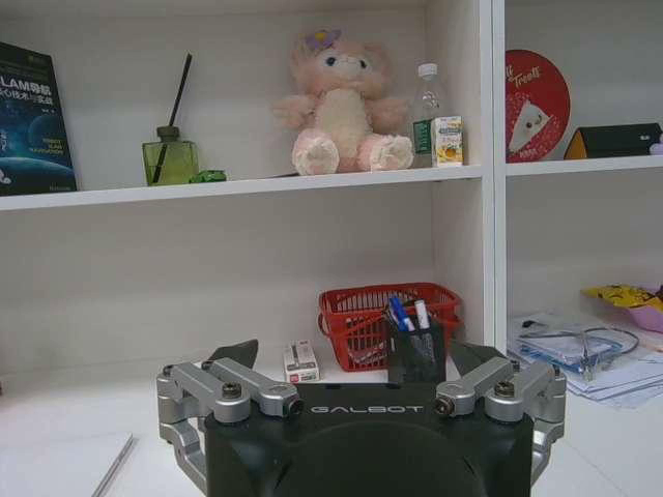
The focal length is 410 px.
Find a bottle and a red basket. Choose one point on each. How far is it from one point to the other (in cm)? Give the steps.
Bottle: pixel (171, 157), depth ~ 76.1 cm
Red basket: pixel (350, 318), depth ~ 69.4 cm
Gap across the image ~ 44.1 cm
Depth gap = 76.1 - 69.4 = 6.7 cm
Straight-line distance = sqrt(gap across the image**2 + depth gap**2) = sqrt(44.1**2 + 6.7**2) = 44.6 cm
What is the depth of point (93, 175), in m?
0.784
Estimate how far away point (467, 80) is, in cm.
63.8
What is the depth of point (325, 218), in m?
0.844
